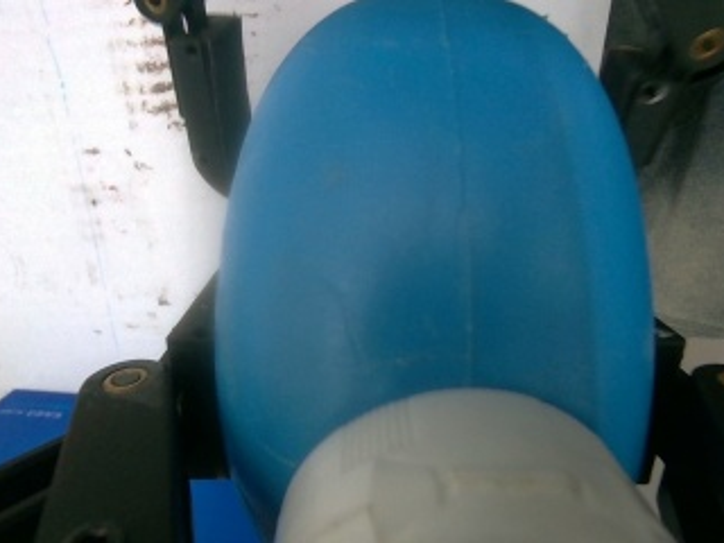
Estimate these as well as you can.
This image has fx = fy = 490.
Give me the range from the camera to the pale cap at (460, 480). About 1.9 in
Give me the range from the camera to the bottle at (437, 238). About 2.6 in
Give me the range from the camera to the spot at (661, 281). About 16.0 in
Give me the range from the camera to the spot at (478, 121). About 2.7 in
